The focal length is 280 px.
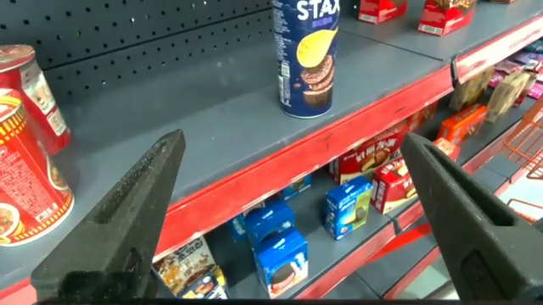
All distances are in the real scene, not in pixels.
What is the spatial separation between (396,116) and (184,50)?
1.134 ft

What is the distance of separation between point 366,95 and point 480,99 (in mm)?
846

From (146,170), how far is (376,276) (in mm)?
1032

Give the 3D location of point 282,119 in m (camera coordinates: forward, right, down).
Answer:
(0.327, 0.013, -0.043)

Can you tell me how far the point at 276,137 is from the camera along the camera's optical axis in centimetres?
30.1

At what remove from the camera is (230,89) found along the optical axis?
394mm

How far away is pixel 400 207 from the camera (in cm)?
69.3

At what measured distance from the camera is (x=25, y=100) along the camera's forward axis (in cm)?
27.3

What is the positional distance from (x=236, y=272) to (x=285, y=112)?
0.419m

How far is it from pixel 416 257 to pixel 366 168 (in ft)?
1.612

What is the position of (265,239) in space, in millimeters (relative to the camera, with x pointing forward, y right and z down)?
(528, -10, 160)

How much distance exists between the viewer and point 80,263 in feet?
0.212

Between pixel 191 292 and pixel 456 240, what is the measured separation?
0.433 m

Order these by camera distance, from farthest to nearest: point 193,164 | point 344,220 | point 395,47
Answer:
point 344,220
point 395,47
point 193,164

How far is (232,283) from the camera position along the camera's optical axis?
587mm

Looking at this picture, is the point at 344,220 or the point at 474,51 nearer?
the point at 474,51

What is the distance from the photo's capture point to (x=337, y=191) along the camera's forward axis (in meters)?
0.593

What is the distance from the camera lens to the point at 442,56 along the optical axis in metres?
0.439

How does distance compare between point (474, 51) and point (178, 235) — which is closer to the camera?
point (178, 235)

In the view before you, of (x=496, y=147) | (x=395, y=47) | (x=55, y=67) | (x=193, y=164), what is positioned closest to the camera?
(x=193, y=164)

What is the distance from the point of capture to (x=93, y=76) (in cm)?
40.2

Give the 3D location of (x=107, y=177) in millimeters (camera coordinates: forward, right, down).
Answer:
(273, -162, 22)

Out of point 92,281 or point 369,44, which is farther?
point 369,44
